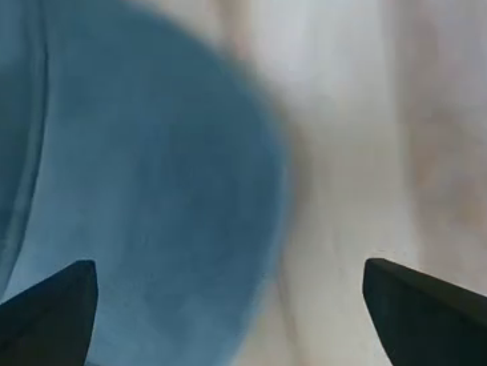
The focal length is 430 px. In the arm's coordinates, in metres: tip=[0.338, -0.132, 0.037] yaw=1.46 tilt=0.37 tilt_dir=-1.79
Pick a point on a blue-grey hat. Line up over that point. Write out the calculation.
Blue-grey hat: at (24, 168)
Going straight down, the gripper lands at: (258, 221)
Error right in the image ~ -0.085 m
Error up in the image ~ 0.014 m
Image right, in the arm's axes = (cos(yaw), sin(yaw)) = (cos(1.46), sin(1.46)) = (0.111, 0.994)
Image up, in the arm's axes = (-sin(yaw), cos(yaw)) = (-0.994, 0.111)
Move = error right * image right + error up * image up = -0.085 * (0.111, 0.994) + 0.014 * (-0.994, 0.111) = (-0.023, -0.083) m
Target = tip + move = (0.338, -0.132) + (-0.023, -0.083) = (0.315, -0.215) m
Distance to move = sqrt((-0.023)**2 + (-0.083)**2) = 0.086 m
Lined up to begin with (within 0.02 m)? 0.086 >= 0.02, so no
